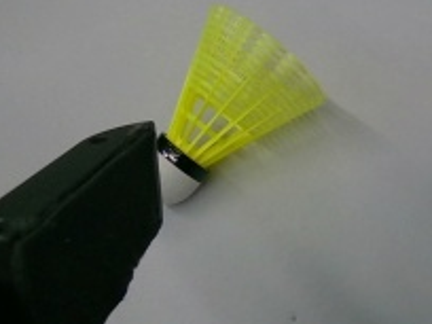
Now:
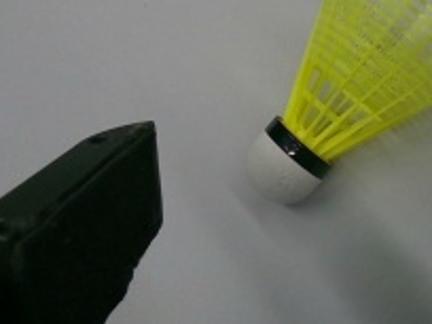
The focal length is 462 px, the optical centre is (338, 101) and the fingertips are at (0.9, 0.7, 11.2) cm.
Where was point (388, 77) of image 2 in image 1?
[256, 102]
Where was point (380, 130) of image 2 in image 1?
[249, 142]
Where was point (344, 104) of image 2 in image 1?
[221, 124]
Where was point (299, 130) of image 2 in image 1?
[183, 144]
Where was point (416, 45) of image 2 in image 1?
[278, 77]
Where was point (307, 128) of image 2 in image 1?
[190, 143]
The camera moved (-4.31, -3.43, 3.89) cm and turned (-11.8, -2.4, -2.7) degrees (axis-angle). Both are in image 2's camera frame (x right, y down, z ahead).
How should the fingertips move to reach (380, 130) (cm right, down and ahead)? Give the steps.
In image 1: (249, 142)
Lens distortion: small
With the camera's turn undone = (249, 142) rotated by (11.8, 2.4, 2.7) degrees = (269, 43)
Shift in x = 269 - 380 = -111 px
Pixels from centre = 269 - 338 = -69 px
Depth = (focal length · move right - pixels from centre · move ahead) / shift = (462 · (-4.31) - (-69) · 3.89) / (-111) = (-1991.22 - (-268.41)) / (-111) = -1722.81 / (-111) = 15.5 cm
Right of the camera = (x - centre x) · depth / focal length = (380 - 338) · 15.5 / 462 = 1.4 cm
Down from the camera = (y - centre y) · depth / focal length = (130 - 101) · 15.5 / 462 = 1.0 cm
Offset = (right, down, depth) - fingertips = (1.4, 1.0, 15.5) - (0.9, 0.7, 11.2) = (0.5, 0.3, 4.3) cm
Would the fingertips close on that exact spot? no
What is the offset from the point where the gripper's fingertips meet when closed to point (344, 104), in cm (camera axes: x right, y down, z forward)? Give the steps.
In image 1: (221, 124)
Lens distortion: small
With the camera's turn undone = (221, 124) rotated by (11.8, 2.4, 2.7) degrees = (241, 23)
Shift in x = 241 - 344 = -103 px
Pixels from centre = 241 - 338 = -97 px
Depth = (focal length · move right - pixels from centre · move ahead) / shift = (462 · (-4.31) - (-97) · 3.89) / (-103) = (-1991.22 - (-377.33)) / (-103) = -1613.89 / (-103) = 15.7 cm
Right of the camera = (x - centre x) · depth / focal length = (344 - 338) · 15.7 / 462 = 0.2 cm
Down from the camera = (y - centre y) · depth / focal length = (104 - 101) · 15.7 / 462 = 0.1 cm
Offset = (right, down, depth) - fingertips = (0.2, 0.1, 15.7) - (0.9, 0.7, 11.2) = (-0.7, -0.6, 4.5) cm
Would the fingertips close on that exact spot? no
